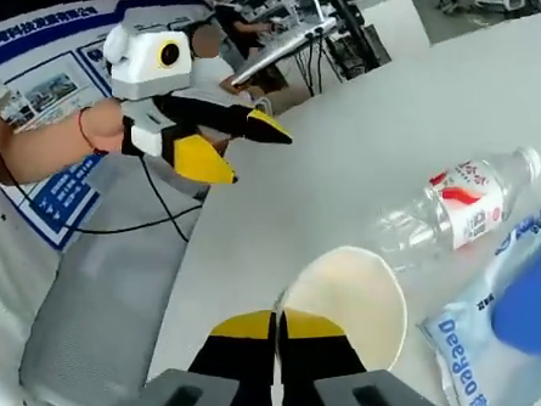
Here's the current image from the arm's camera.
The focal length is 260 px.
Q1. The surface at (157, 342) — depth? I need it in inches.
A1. 11.3

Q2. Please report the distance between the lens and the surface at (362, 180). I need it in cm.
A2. 29.5

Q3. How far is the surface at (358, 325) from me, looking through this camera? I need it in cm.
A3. 11.2

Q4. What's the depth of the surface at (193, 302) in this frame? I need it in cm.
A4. 30.8

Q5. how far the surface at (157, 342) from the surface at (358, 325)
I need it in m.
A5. 0.294

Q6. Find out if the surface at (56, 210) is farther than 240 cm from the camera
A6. No

